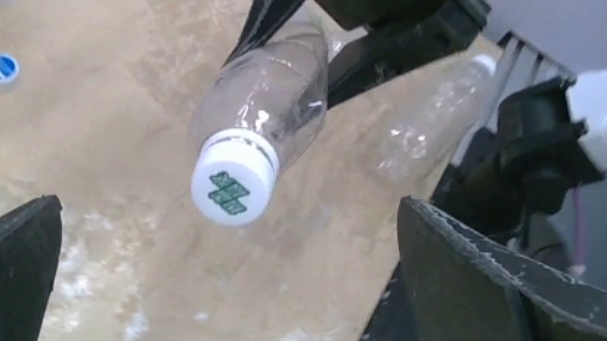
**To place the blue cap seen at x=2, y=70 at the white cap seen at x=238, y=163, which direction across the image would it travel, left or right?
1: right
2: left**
1

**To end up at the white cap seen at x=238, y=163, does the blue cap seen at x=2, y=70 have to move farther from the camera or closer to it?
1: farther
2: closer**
2

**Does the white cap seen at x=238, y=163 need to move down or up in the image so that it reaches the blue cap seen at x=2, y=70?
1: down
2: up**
2

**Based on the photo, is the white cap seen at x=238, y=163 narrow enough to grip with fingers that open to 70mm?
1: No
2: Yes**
2

